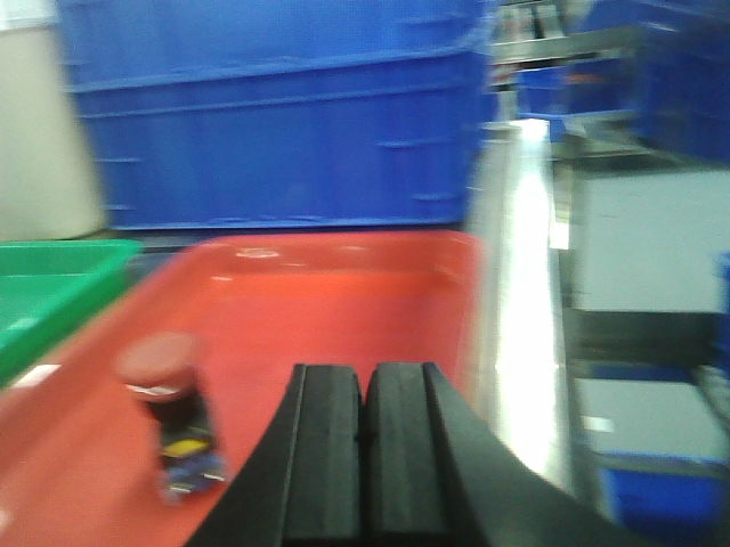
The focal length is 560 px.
### Could you estimate how far the red-capped button seen at (171, 416) is from the camera in centimeters?
about 25.4 cm

### Check whether the distance from the camera to pixel (414, 242) is below 27 cm. Yes or no?
no

### Distance of the red tray seen at (342, 309) from the lens in centimeters?
about 41.4 cm

